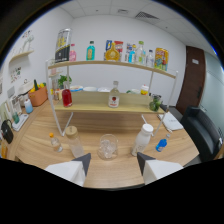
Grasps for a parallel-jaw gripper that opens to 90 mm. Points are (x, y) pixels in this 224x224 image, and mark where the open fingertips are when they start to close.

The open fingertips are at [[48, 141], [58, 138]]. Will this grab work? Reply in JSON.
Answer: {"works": true}

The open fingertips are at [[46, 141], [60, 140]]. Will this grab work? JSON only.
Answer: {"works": true}

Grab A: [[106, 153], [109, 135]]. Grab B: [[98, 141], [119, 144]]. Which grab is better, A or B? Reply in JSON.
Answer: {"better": "B", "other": "blocked"}

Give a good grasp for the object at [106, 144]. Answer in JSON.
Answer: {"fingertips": [[97, 146], [120, 148]]}

